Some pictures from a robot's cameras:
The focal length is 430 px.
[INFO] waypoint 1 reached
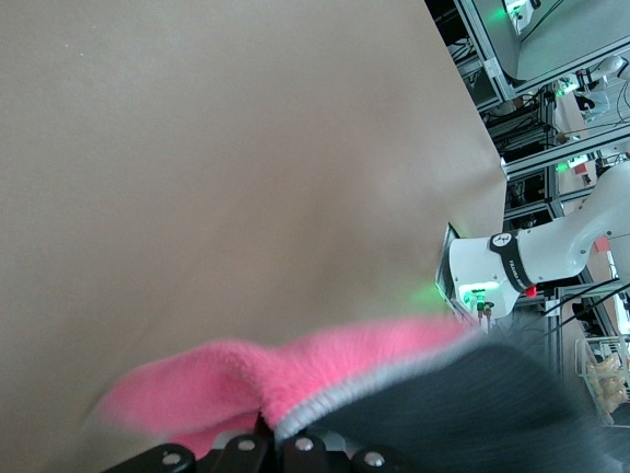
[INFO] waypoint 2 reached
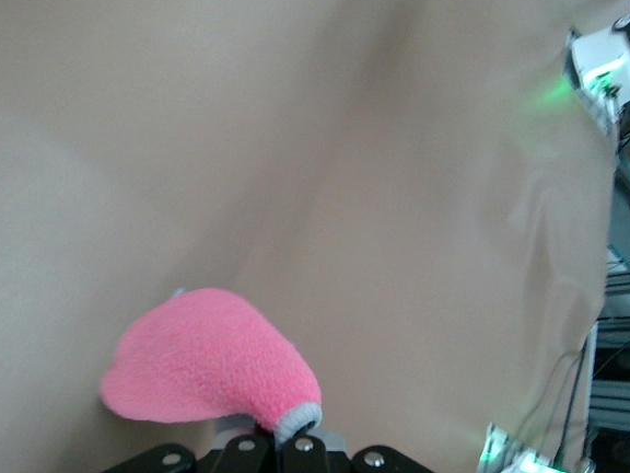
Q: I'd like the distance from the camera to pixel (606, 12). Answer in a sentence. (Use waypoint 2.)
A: From the lens, pixel (606, 12) is about 1272 millimetres away.
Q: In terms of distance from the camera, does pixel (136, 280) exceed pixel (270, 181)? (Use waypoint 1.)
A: no
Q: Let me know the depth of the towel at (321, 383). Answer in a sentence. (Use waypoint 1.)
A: The range from the camera to the towel at (321, 383) is 143 millimetres.
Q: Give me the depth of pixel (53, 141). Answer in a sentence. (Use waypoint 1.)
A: Pixel (53, 141) has a depth from the camera of 364 millimetres.
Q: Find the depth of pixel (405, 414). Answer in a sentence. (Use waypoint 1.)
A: Along the camera's viewing axis, pixel (405, 414) is 158 millimetres out.
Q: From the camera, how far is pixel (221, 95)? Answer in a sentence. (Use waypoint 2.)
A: Seen from the camera, pixel (221, 95) lies at a depth of 495 millimetres.
